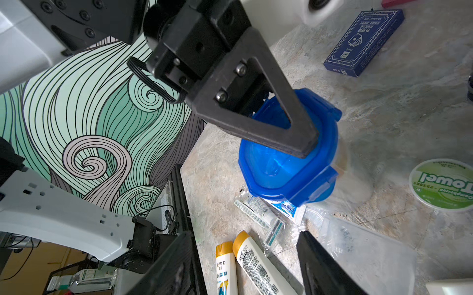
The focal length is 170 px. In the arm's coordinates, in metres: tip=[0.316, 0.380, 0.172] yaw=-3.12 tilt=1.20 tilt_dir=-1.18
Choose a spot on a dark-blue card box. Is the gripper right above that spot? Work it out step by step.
Dark-blue card box: at (363, 42)
Spot straight below the gripper: (339, 253)
Error right in the picture: about 0.119 m
Error up in the picture: about 0.251 m
Picture right, in the arm's axes = (cos(yaw), sin(yaw)) = (cos(-3.12), sin(-3.12)) = (-1.000, -0.022)
Picture up, in the arm's axes = (-sin(yaw), cos(yaw)) = (0.022, -1.000)
Move = error right * picture right + error up * picture up = 0.119 * (-1.000, -0.022) + 0.251 * (0.022, -1.000) = (-0.113, -0.254) m
New position = tip + move = (0.316, 0.380) + (-0.113, -0.254) = (0.203, 0.126) m
Distance to move = sqrt((-0.113)^2 + (-0.254)^2) = 0.278 m
Lined up (within 0.02 m)? 0.278 >= 0.02, so no
